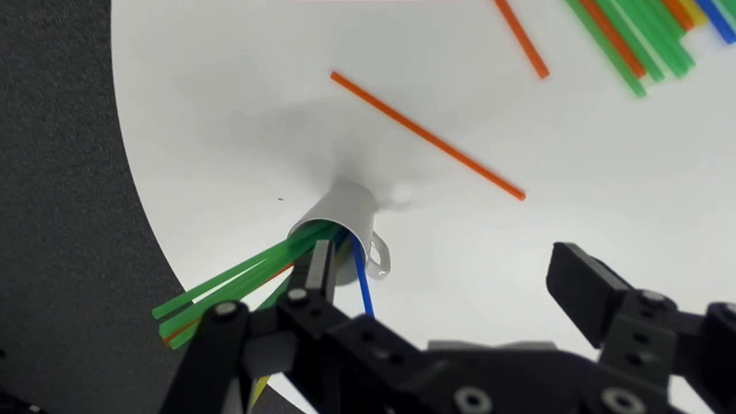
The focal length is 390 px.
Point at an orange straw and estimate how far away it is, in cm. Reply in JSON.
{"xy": [336, 76], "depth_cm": 42.1}
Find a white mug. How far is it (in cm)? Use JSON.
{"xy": [346, 207], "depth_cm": 41.1}
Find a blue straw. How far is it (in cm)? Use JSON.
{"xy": [353, 239], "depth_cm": 41.3}
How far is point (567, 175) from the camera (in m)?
0.420
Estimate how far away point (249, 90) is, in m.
0.451
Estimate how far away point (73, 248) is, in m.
1.829
